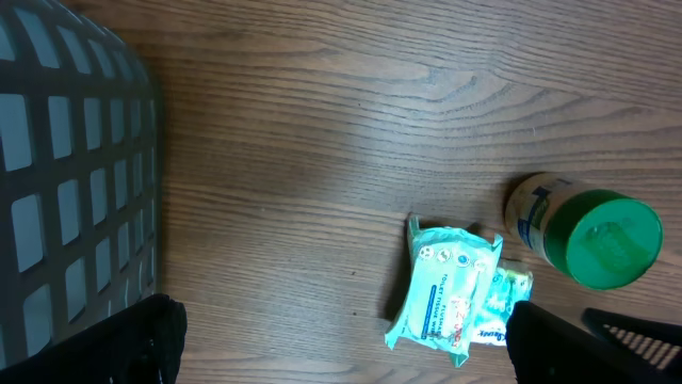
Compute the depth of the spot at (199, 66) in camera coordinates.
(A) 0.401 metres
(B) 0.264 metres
B
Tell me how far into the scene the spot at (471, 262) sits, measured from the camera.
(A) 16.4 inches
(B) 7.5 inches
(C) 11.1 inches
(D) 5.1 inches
C
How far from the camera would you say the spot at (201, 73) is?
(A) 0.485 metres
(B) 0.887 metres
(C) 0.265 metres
C
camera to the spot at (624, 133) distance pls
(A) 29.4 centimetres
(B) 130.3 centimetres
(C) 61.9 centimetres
A
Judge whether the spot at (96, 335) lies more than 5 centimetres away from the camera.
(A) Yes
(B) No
A
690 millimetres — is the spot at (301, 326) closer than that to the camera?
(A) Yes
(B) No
A
